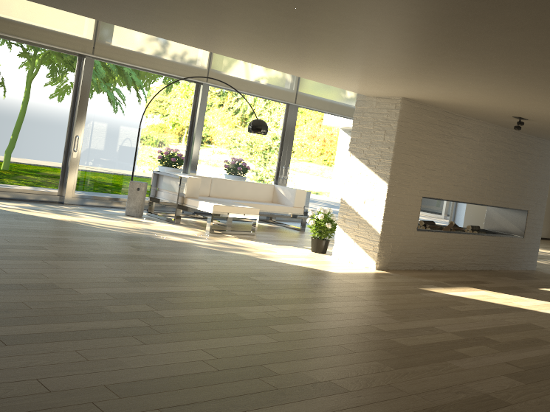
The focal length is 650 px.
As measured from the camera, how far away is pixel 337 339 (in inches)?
160

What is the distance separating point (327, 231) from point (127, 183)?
3455 millimetres

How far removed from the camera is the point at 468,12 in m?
3.34

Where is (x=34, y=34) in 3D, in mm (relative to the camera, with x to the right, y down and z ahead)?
(-3073, -2205, 8502)

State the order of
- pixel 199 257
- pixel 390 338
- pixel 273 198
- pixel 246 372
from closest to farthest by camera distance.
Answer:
pixel 246 372
pixel 390 338
pixel 199 257
pixel 273 198

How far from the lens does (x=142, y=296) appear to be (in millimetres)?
4464

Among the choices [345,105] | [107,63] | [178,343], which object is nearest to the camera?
[178,343]

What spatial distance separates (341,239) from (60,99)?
14.4 feet

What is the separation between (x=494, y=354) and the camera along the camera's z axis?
423cm

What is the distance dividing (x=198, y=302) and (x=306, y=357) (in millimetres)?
1179

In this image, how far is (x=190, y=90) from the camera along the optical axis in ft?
33.7

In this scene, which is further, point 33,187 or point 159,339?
point 33,187

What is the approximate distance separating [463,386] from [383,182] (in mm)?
4029

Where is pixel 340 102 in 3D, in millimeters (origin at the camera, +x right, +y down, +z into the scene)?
(1235, -1957, 12188)

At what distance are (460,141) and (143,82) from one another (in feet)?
15.4

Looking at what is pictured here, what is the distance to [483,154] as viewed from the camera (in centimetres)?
836

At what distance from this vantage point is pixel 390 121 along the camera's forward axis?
286 inches

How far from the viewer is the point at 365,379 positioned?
3.35 meters

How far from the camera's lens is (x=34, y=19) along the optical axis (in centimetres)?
847

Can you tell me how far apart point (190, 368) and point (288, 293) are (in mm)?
2165

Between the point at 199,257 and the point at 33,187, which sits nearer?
the point at 199,257

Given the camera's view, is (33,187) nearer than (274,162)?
Yes

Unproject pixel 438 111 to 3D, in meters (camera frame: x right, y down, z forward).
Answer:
(1.94, -1.12, 7.63)
